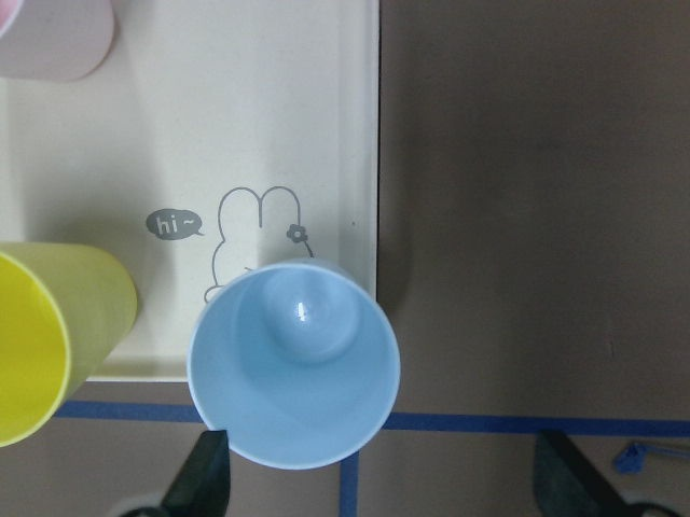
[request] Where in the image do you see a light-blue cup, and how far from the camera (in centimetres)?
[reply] [293, 365], 25 centimetres
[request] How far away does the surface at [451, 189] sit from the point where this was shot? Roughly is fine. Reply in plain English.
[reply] It's roughly 25 centimetres from the lens.
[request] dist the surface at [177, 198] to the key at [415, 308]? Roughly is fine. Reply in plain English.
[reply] This image doesn't seem to have a key in it.
